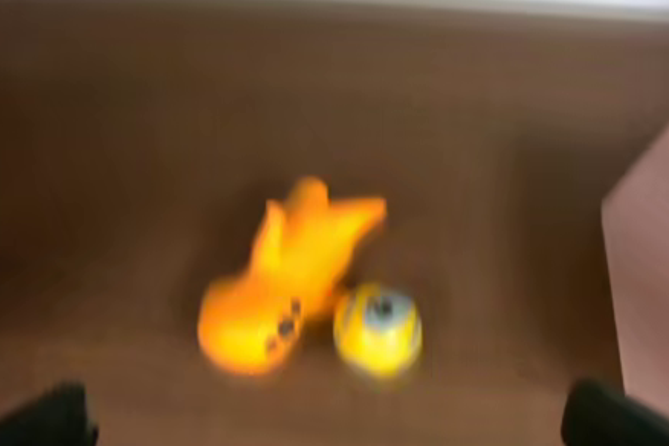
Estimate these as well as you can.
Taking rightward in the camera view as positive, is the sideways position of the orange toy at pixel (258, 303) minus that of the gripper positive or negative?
negative
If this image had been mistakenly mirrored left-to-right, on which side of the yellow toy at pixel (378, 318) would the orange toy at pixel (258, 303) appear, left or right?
right
